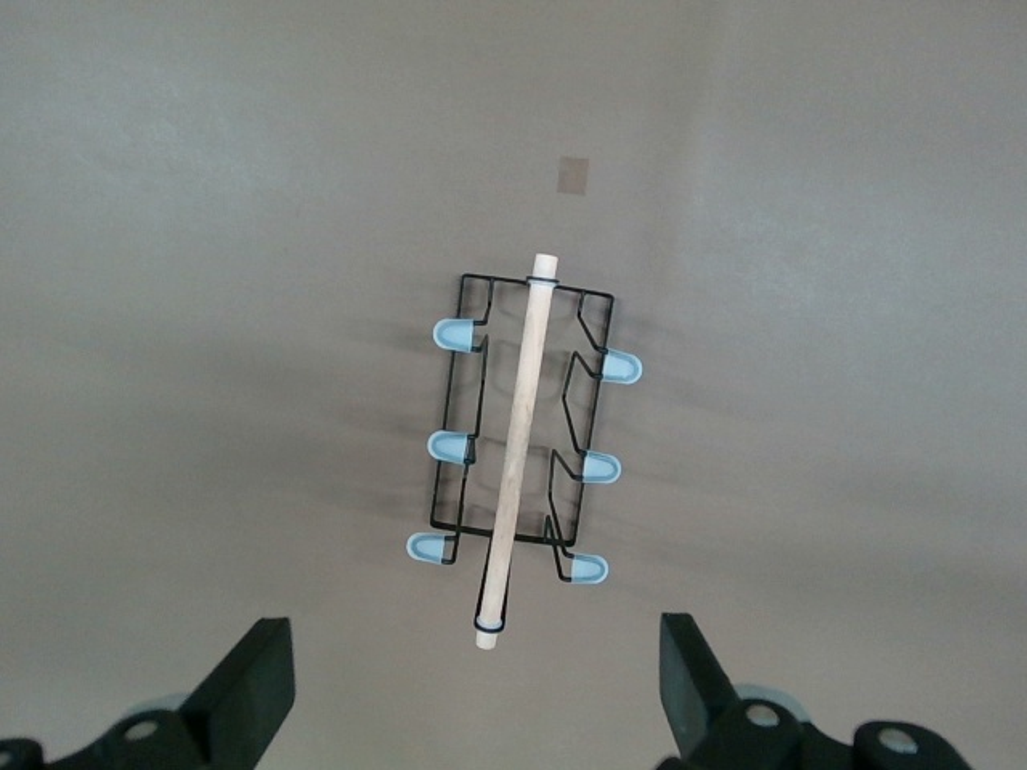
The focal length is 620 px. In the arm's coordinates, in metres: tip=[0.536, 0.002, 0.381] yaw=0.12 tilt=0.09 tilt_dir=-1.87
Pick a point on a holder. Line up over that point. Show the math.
Holder: pixel (517, 433)
Where the gripper would land: (515, 427)
Error right in the picture ≈ 0.002 m
Error up in the picture ≈ -0.004 m
Picture right, in the arm's axes = (cos(yaw), sin(yaw)) = (cos(0.12), sin(0.12)) = (0.993, 0.120)
Picture up, in the arm's axes = (-sin(yaw), cos(yaw)) = (-0.120, 0.993)
Move = error right * picture right + error up * picture up = 0.002 * (0.993, 0.120) + (-0.004) * (-0.120, 0.993) = (0.002, -0.004) m
New position = tip + move = (0.536, 0.002) + (0.002, -0.004) = (0.538, -0.002) m
Distance to move = sqrt(0.002^2 + (-0.004)^2) = 0.004 m
Lined up before moving (within 0.02 m)? 0.004 < 0.02, so yes
